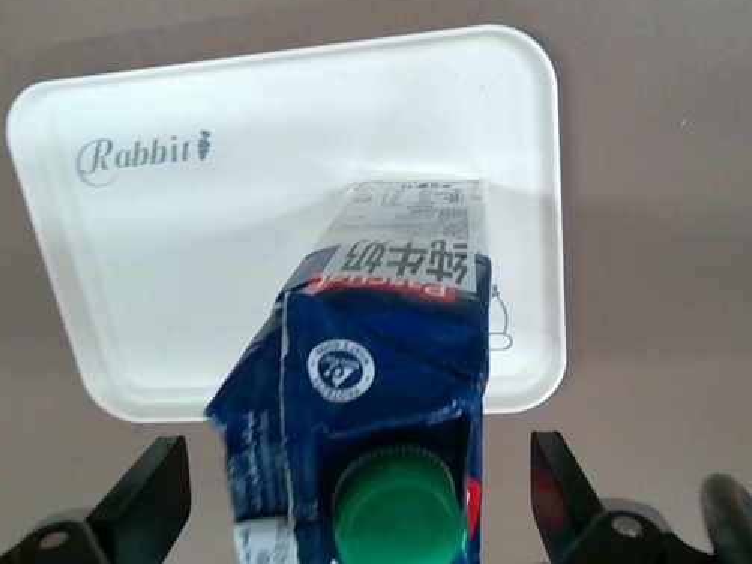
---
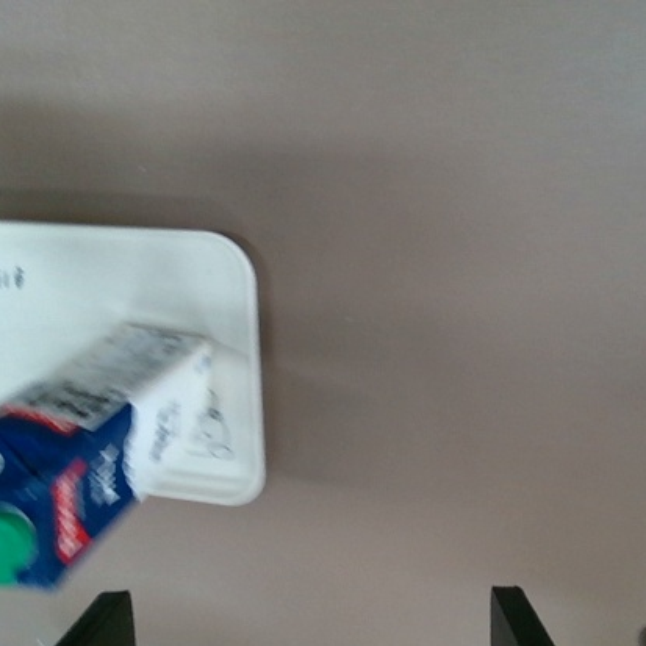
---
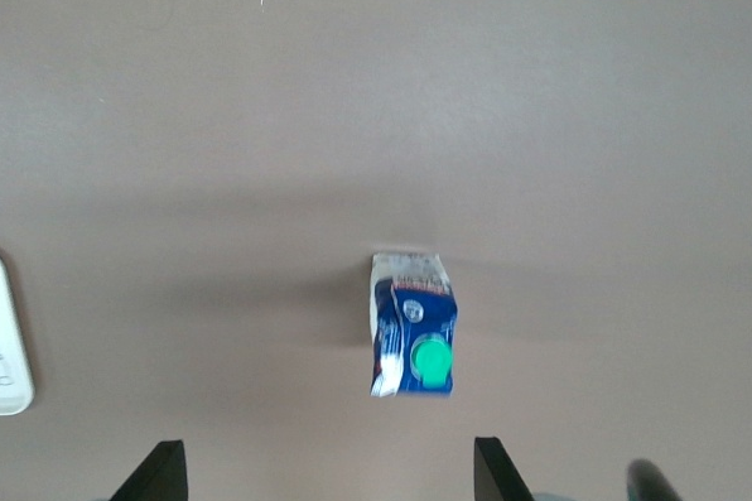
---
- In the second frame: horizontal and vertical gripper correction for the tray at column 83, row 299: left: 18.7 cm and up: 8.4 cm
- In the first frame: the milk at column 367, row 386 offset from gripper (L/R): right: 0.3 cm
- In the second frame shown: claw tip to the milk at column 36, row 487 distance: 18.5 cm
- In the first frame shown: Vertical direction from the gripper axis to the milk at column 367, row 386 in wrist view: up
